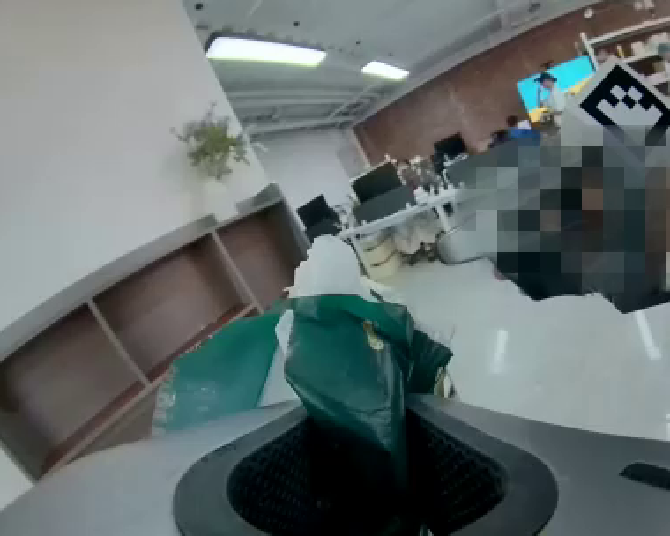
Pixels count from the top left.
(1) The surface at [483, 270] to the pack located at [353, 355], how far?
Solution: Straight line: 8.6 ft.
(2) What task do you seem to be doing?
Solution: I seem to be picking up or carrying a piece of green and white packaging.
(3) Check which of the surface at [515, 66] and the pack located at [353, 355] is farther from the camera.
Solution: The surface at [515, 66] is deeper.
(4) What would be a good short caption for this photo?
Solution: Gripper holding crumpled packaging in an office
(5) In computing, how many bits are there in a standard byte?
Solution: Eight
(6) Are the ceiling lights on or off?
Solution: On
